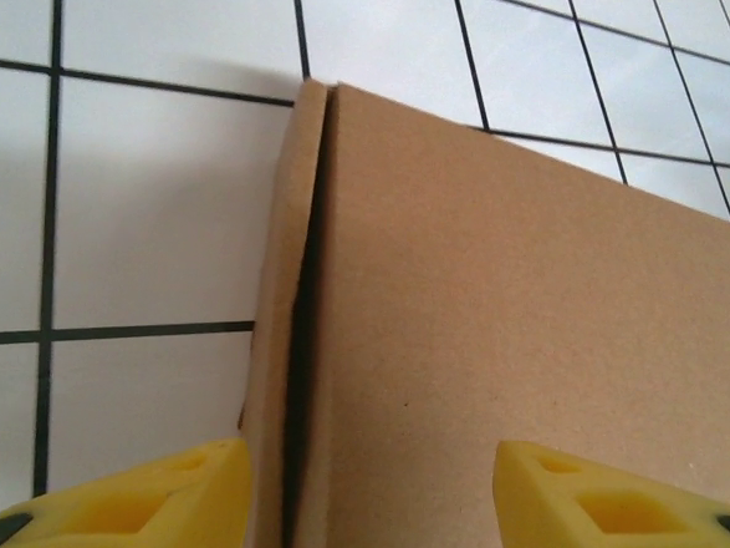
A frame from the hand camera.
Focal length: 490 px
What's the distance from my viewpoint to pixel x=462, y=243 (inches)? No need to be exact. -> The depth is 7 in.
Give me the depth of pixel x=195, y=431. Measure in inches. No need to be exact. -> The depth is 6 in.
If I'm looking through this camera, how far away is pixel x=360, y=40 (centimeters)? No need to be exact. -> About 25 cm from the camera.
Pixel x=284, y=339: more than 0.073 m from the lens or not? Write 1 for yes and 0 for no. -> 1
